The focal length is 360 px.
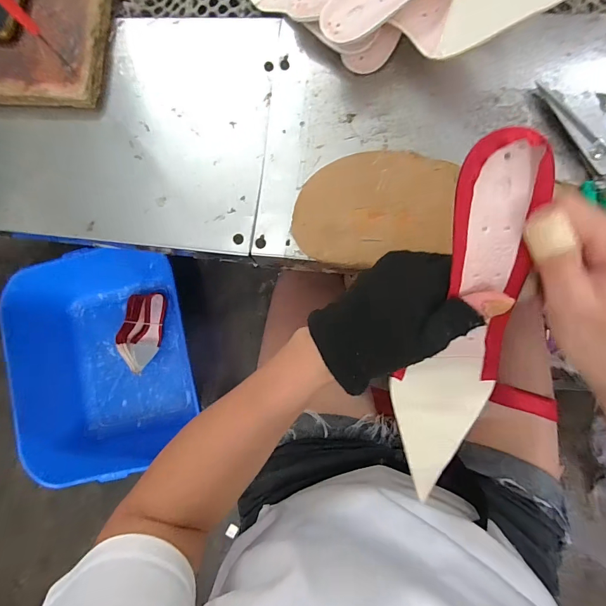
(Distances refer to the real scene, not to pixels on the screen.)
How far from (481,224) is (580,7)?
1.007 feet

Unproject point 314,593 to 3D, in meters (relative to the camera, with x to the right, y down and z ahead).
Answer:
(0.006, 0.153, 0.189)

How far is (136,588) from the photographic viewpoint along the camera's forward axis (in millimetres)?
203

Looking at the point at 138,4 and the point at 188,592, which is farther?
the point at 138,4

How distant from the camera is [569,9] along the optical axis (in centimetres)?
33.0

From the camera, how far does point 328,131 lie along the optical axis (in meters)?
0.336

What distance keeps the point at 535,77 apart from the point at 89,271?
3.779ft

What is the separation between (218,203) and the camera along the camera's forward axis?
0.352m

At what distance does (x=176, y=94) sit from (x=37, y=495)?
1.422 metres

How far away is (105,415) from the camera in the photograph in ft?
3.598

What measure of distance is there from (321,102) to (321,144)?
4.1 cm

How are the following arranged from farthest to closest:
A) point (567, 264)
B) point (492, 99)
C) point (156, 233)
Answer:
point (156, 233), point (492, 99), point (567, 264)

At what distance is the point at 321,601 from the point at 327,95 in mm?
381

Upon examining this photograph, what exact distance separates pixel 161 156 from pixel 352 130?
19.3 centimetres

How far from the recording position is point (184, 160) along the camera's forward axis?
36.0cm

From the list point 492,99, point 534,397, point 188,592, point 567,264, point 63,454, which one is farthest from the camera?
point 63,454

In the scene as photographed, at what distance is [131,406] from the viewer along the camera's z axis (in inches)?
43.01

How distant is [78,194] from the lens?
371mm

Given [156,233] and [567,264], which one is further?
[156,233]

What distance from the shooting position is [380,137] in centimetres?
32.8

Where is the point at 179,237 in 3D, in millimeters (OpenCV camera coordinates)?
(-124, -66, 360)

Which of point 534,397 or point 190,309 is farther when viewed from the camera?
point 190,309

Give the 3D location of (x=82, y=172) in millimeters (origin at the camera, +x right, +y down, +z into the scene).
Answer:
(-227, -134, 370)
